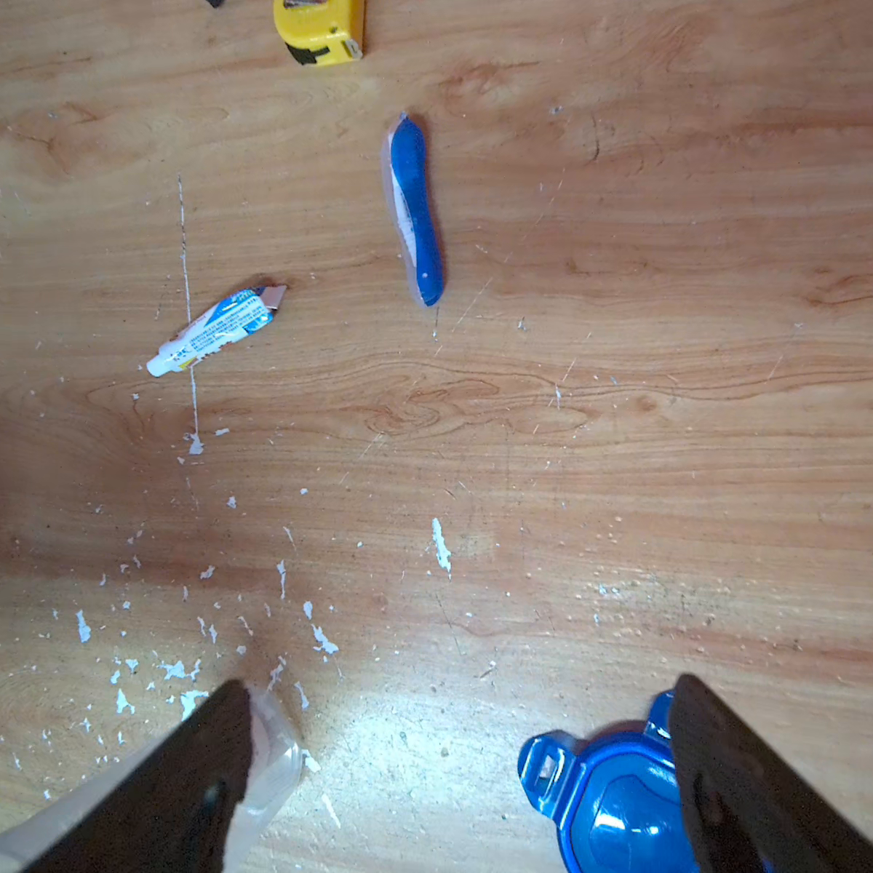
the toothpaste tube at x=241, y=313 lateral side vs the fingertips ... left
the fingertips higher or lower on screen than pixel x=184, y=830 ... higher
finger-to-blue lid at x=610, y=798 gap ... 8.7 inches
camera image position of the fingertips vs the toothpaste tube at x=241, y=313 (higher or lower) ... lower
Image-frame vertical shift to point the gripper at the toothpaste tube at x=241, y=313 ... up
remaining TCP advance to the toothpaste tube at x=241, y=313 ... 8.5 inches
